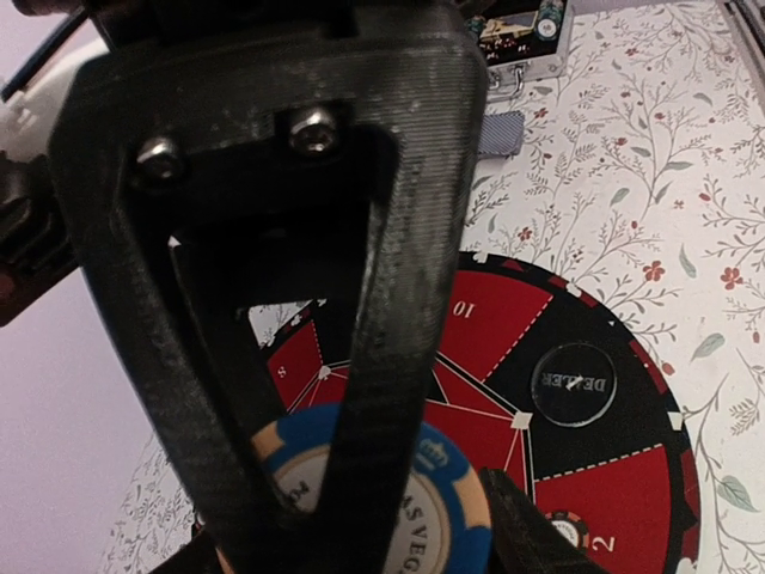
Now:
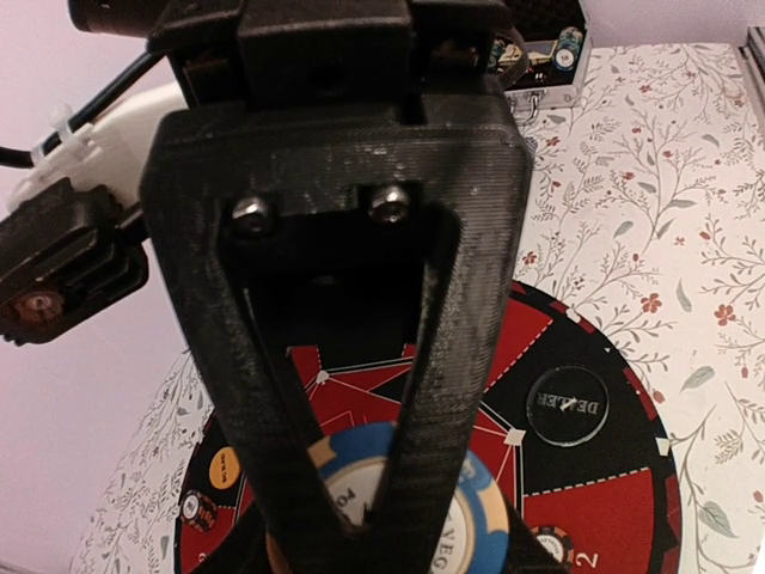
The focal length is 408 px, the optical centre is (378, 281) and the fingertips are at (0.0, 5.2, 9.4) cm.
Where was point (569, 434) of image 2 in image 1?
[577, 414]
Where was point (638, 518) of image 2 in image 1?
[655, 497]
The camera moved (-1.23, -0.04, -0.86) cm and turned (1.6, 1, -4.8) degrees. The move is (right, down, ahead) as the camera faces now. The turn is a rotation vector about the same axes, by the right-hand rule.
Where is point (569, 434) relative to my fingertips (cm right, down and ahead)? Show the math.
Match in image 1: (577, 414)
Lens distortion: too large to triangulate
Depth ~ 24.7 cm
Right of the camera ~ 13.2 cm
Down from the camera ~ 10.5 cm
From the fingertips = (right, down, depth) - fingertips = (13.2, 10.5, 24.7) - (0.0, 5.2, 9.4) = (13.2, 5.3, 15.3) cm
Between the fingers? no
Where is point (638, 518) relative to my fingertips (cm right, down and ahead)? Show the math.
Match in image 1: (655, 497)
Lens distortion: too large to triangulate
Depth ~ 18.9 cm
Right of the camera ~ 16.2 cm
Down from the camera ~ 14.8 cm
From the fingertips = (right, down, depth) - fingertips = (16.2, 14.8, 18.9) - (0.0, 5.2, 9.4) = (16.2, 9.6, 9.5) cm
Between the fingers? no
